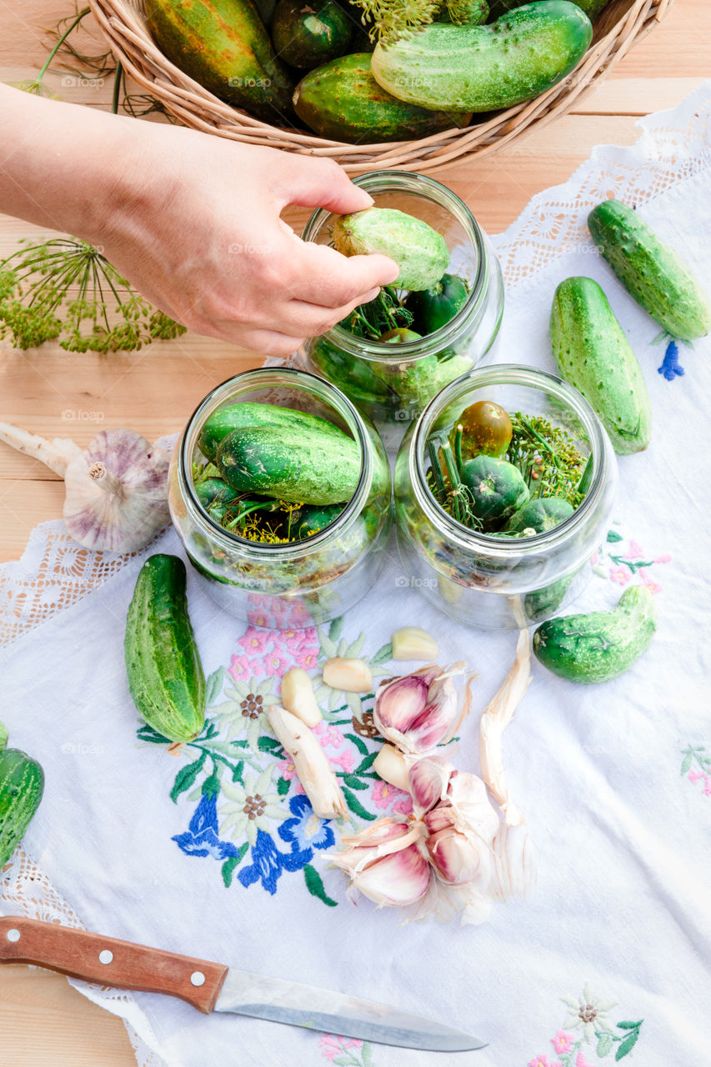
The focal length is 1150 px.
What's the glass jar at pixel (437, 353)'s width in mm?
98
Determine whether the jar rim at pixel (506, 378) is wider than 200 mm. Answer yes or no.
No
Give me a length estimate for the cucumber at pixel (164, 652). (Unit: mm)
89
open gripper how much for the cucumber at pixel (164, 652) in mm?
34
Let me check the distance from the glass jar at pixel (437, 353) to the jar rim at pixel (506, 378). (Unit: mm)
34
